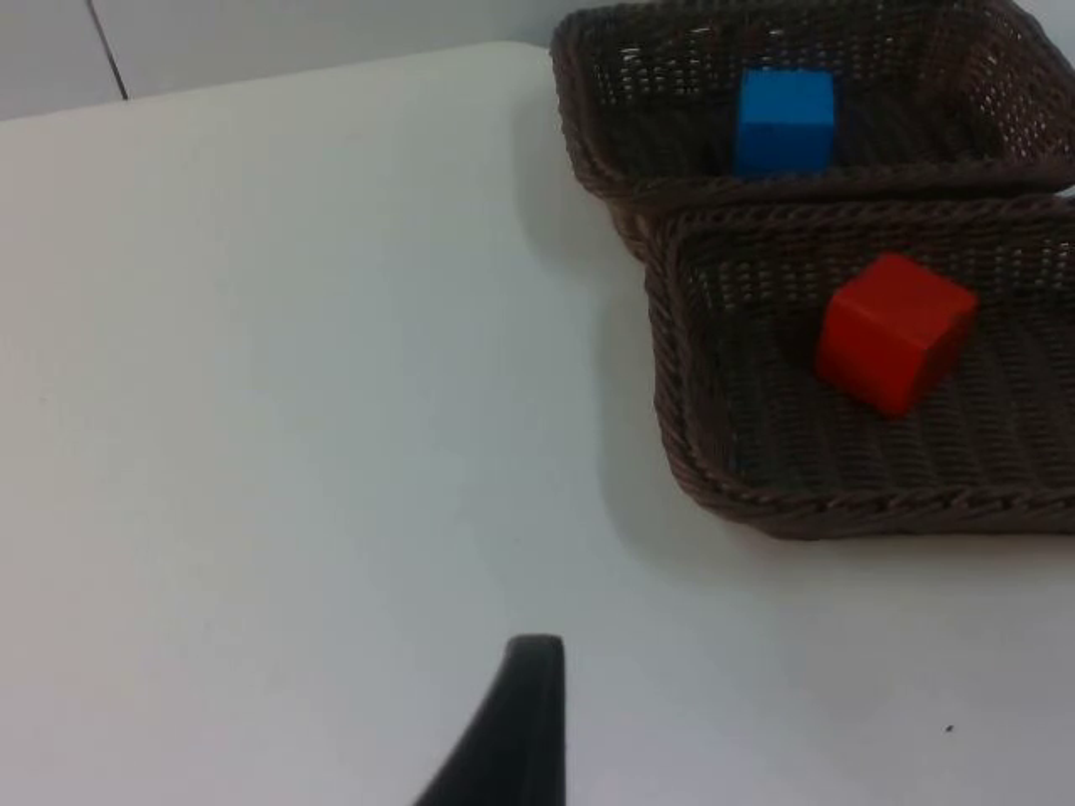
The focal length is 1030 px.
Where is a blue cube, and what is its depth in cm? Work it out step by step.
Pixel: (785, 104)
Edge pixels: (738, 124), (833, 124)
Size in pixels = 833 - 738 = 95 px
Physical size ≈ 5.1 cm
Depth = focal length × physical size / size in pixels = 1030 × 5.1 / 95 = 55.3 cm
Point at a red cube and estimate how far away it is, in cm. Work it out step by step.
Pixel: (897, 323)
Edge pixels: (855, 397), (928, 270)
Size in pixels = √((928 - 855)² + (397 - 270)²) = 146 px
Physical size ≈ 6.7 cm
Depth = focal length × physical size / size in pixels = 1030 × 6.7 / 146 = 47.3 cm
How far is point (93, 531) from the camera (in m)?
0.478
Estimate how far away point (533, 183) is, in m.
0.641
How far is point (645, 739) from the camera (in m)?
0.408
